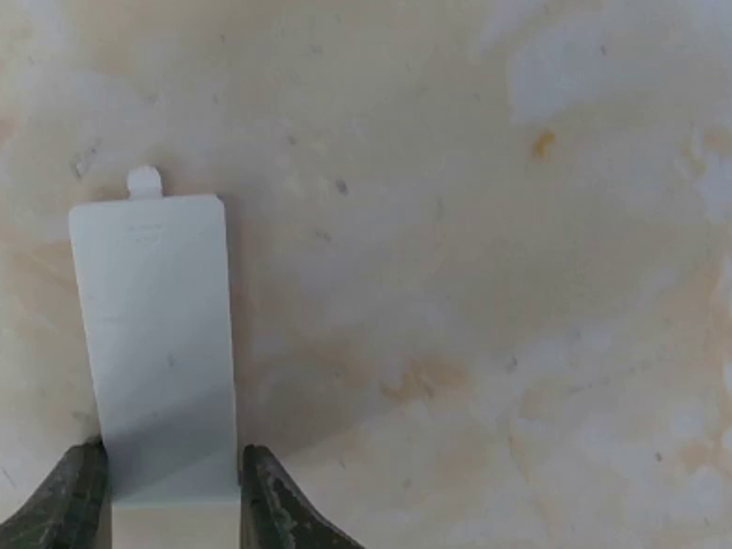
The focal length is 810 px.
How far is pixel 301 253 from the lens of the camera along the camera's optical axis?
0.440 ft

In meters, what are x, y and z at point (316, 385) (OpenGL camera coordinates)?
(-0.009, -0.020, -0.146)

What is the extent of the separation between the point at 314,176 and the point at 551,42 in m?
0.039

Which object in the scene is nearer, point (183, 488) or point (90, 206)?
point (90, 206)

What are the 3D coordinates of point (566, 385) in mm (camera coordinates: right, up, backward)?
(36, -21, -158)

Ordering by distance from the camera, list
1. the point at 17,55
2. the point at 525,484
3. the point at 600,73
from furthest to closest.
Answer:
1. the point at 525,484
2. the point at 600,73
3. the point at 17,55

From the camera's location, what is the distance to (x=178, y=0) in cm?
11.3

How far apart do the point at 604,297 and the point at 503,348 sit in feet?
0.062

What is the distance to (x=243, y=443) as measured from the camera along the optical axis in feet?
0.484

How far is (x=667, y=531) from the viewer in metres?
0.181

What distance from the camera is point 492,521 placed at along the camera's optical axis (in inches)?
6.68

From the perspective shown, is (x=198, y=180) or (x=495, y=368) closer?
(x=198, y=180)

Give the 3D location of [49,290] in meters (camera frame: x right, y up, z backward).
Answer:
(-0.052, -0.002, -0.126)

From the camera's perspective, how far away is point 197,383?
5.42 inches

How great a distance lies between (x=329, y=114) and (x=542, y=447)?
79 millimetres

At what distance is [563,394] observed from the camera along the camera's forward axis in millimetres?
159

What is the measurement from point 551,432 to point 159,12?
10.5 centimetres

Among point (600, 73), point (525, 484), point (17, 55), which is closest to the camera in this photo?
point (17, 55)

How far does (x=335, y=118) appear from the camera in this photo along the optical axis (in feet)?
0.414

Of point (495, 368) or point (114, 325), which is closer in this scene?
point (114, 325)

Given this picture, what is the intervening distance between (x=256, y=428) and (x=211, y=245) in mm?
38

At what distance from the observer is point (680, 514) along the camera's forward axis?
0.590 ft

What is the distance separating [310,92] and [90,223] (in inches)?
1.53
